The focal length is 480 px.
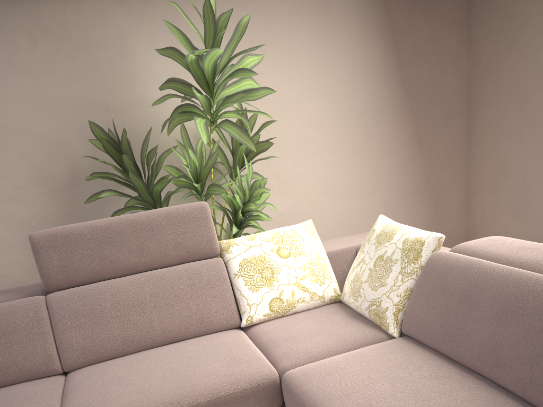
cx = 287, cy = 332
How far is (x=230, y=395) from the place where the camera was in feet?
5.70

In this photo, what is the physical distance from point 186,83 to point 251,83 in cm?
40

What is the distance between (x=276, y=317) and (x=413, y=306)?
675mm

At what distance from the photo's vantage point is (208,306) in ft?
7.16

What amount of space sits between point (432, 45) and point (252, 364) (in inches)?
109

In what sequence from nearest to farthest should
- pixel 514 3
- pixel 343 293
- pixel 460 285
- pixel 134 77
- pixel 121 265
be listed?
pixel 460 285 < pixel 121 265 < pixel 343 293 < pixel 134 77 < pixel 514 3

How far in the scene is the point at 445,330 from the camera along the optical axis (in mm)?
1652

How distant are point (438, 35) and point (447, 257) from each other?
2.37 metres

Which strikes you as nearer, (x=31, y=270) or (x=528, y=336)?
(x=528, y=336)

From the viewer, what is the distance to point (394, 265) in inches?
77.0

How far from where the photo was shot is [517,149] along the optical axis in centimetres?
321

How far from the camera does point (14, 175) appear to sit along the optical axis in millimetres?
2695

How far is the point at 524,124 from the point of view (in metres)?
3.11

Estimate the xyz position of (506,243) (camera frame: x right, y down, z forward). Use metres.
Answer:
(0.80, -0.32, 1.75)

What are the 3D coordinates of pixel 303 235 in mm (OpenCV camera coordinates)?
(77, -469, 2341)

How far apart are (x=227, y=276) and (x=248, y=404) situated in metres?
0.72

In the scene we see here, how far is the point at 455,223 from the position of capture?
3809 mm

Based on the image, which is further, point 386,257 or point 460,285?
point 386,257

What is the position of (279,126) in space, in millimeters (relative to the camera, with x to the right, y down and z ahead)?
(-56, -1329, 3108)

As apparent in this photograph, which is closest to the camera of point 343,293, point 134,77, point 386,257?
point 386,257

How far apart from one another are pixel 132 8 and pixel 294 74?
3.24ft

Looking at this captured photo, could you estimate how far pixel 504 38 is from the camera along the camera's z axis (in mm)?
3085

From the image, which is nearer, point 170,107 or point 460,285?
point 460,285
